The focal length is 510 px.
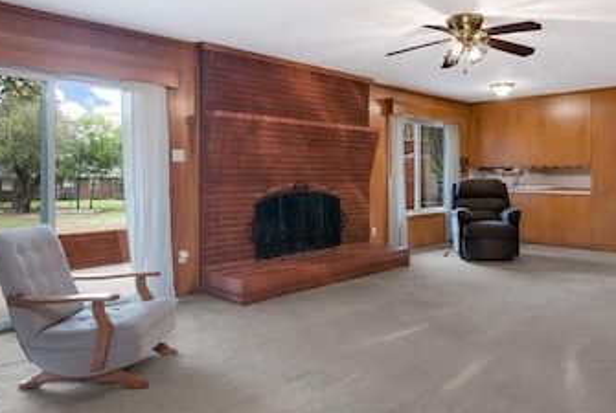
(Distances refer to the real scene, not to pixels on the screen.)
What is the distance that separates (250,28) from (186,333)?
2555 mm

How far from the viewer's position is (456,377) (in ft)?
9.71

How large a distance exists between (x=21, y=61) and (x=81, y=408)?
263cm

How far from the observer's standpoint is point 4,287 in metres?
3.02

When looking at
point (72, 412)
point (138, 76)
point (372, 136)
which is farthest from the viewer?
point (372, 136)

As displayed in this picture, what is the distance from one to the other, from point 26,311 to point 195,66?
9.17 ft

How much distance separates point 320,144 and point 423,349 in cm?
317

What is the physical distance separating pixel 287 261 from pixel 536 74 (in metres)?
3.84

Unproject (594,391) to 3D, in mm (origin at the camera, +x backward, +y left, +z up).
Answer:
(-2687, -1560, -998)

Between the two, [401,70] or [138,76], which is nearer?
[138,76]

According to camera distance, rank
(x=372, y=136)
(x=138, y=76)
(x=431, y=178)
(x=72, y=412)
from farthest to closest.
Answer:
(x=431, y=178) > (x=372, y=136) > (x=138, y=76) > (x=72, y=412)

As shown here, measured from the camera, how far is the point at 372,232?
22.8ft

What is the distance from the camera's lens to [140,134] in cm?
456

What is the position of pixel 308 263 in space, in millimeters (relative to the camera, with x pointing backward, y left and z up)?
(-5383, -29, -578)

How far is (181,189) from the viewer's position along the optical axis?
496cm

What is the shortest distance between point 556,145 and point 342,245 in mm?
3958

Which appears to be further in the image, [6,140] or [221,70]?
[221,70]

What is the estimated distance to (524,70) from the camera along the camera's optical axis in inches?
229

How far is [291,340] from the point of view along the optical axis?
12.1 ft

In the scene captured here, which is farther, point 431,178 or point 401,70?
point 431,178

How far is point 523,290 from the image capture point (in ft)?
16.1

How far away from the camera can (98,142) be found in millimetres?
4643

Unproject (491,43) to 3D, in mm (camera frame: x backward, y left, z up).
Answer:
(-3914, -1510, 1339)
